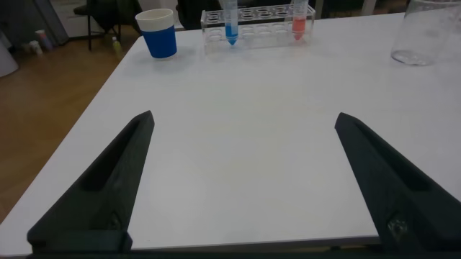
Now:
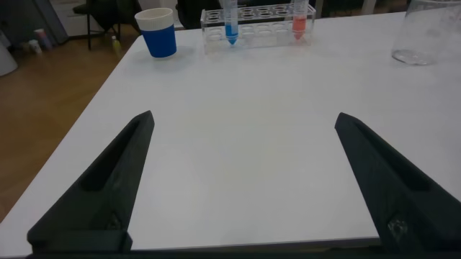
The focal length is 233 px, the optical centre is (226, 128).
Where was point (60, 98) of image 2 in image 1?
[60, 98]
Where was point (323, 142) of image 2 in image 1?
[323, 141]
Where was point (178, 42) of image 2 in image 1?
[179, 43]
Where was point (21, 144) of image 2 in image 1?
[21, 145]
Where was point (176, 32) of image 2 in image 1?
[177, 33]
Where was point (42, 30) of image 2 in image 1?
[42, 31]
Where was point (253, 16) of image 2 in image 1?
[253, 16]
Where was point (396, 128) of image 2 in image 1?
[395, 128]
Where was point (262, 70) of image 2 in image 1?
[262, 70]
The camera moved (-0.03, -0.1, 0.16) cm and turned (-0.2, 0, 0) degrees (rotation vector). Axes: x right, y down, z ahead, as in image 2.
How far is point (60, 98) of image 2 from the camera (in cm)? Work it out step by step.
In image 1: (60, 98)
Lens distortion: small
Without the rotation = (60, 98) rotated by (0.2, 0, 0) degrees = (60, 97)
Disparity in y = 97 − 98 = -1 px, too small to triangulate
Estimated depth ≈ 181.1 cm
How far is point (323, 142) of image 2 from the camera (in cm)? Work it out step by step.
In image 1: (323, 141)
Lens distortion: small
Without the rotation = (323, 141) rotated by (0.2, 0, 0) degrees = (323, 140)
Disparity in y = 140 − 142 = -2 px, too small to triangulate
Estimated depth ≈ 30.0 cm
